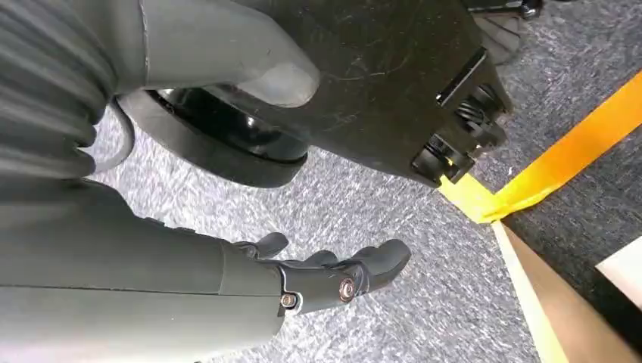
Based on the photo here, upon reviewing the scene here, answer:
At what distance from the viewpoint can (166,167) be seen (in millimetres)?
602

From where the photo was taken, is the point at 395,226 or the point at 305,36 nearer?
the point at 305,36

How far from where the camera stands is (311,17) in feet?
0.329

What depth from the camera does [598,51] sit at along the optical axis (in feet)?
1.178

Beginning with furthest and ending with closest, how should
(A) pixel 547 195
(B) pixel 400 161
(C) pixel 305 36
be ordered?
1. (A) pixel 547 195
2. (B) pixel 400 161
3. (C) pixel 305 36

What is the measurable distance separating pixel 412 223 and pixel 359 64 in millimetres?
373

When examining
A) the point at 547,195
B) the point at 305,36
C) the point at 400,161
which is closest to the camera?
the point at 305,36

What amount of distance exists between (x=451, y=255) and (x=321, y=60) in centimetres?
39.9

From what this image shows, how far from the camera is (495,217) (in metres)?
0.413

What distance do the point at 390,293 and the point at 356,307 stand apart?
5.8 cm

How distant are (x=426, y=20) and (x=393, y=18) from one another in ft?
0.047

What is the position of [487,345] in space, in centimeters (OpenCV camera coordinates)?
(21.9, 21.4, 42.8)

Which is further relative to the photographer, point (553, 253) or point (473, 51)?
point (553, 253)

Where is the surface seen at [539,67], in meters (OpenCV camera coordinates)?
(0.256, -0.136, 0.380)

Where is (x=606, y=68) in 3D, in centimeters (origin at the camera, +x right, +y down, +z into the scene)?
(31.4, -12.8, 35.8)

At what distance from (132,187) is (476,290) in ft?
2.064

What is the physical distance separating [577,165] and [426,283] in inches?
9.18

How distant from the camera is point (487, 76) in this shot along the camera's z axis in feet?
0.489

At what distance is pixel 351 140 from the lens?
0.139 meters

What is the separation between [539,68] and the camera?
0.381 meters

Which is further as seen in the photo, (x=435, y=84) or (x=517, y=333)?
(x=517, y=333)

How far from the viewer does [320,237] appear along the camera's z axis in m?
0.509

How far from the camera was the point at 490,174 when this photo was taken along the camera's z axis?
41.4 centimetres
